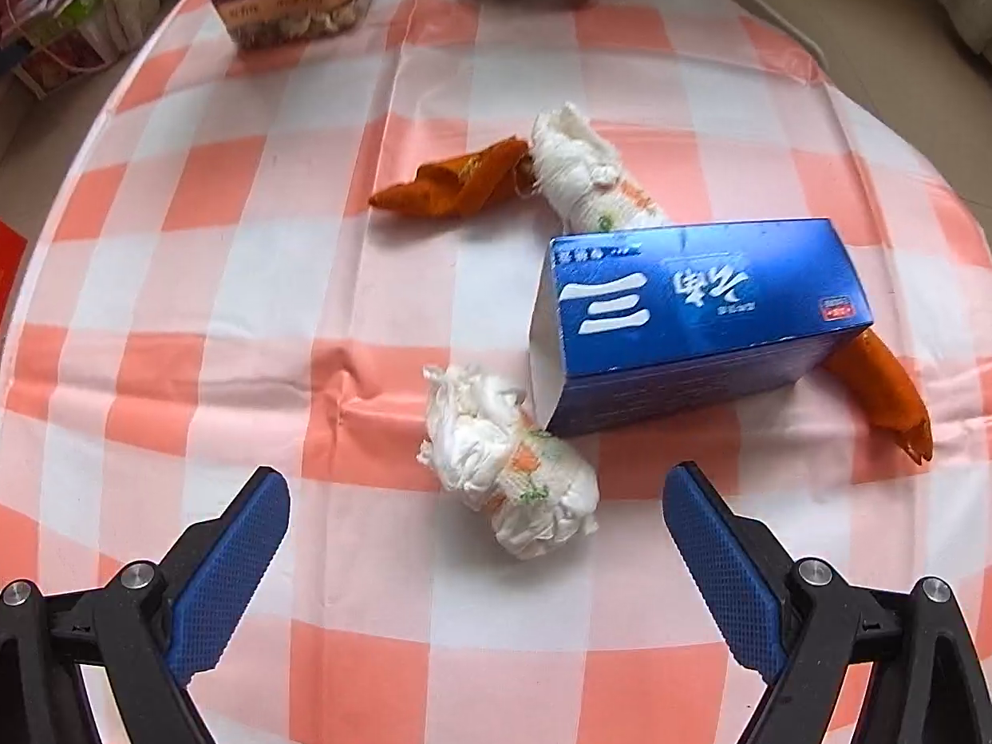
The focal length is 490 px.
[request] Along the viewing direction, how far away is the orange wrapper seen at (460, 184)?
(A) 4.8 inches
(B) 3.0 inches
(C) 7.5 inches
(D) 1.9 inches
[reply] (C)
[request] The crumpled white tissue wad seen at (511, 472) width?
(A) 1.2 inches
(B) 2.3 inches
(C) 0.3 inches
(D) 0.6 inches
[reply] (A)
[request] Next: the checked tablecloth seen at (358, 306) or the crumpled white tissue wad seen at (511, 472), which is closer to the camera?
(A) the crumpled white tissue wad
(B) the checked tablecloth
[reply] (A)
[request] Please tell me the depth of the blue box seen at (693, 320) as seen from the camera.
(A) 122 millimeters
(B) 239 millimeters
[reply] (A)
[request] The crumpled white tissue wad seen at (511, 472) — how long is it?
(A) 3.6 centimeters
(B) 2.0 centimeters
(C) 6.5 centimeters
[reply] (C)
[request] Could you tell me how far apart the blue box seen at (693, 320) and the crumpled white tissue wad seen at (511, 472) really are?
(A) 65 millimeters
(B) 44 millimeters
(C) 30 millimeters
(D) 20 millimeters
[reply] (A)
